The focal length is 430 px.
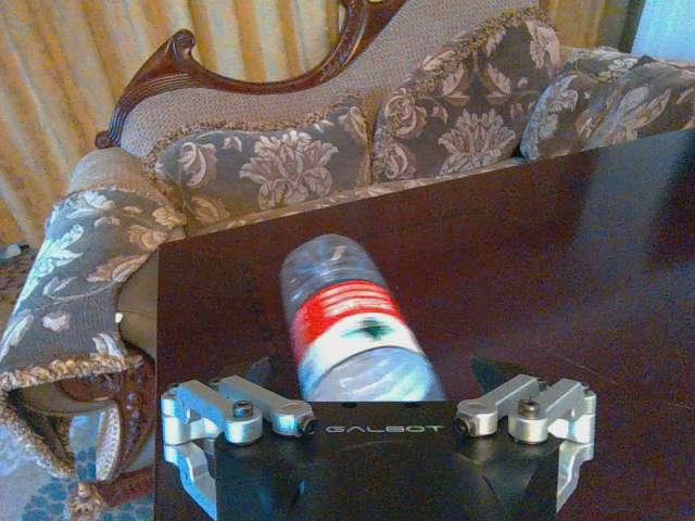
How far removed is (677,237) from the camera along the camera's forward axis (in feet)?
1.249

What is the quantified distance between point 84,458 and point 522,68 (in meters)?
1.688

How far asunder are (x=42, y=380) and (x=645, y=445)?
77.2 cm

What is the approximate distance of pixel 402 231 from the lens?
1.352 ft

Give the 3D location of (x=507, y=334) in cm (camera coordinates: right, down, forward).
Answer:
(10.9, 4.8, 29.6)

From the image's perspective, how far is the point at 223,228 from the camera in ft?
4.201

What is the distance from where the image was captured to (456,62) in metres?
1.399

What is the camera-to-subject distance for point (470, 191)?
1.533 ft

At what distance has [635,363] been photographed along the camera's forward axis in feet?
0.887

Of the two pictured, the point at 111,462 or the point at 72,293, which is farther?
the point at 111,462

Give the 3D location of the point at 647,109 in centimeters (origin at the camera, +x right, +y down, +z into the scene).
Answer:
(78.2, -41.4, 111.4)

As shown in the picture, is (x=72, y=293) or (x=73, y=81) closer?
(x=72, y=293)

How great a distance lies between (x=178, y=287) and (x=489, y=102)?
4.515ft

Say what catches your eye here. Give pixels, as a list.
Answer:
- bottle (348, 326)

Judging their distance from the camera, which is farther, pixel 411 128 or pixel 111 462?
pixel 411 128

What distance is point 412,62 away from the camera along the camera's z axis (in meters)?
1.492

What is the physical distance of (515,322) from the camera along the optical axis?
305 millimetres

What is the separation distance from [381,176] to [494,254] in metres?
1.119
